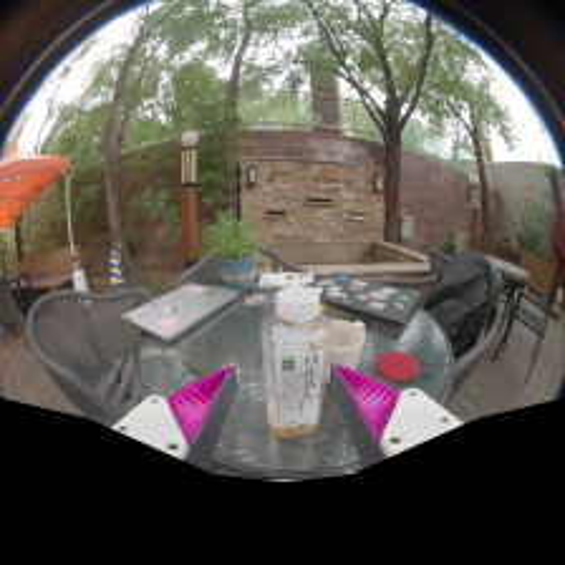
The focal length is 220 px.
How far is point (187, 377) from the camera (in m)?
0.334
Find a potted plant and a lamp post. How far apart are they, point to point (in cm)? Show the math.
Potted plant: at (233, 243), depth ≈ 68.7 cm
Lamp post: at (190, 205), depth ≈ 226.6 cm
Difference in the image plane ≈ 117.8 cm
Depth difference = 226.6 − 68.7 = 157.9 cm
Distance = √(difference in the image plane² + depth difference²) = √(117.8² + 157.9²) = 197.0 cm
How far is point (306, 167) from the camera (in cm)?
316.1
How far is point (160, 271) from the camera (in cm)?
300.5
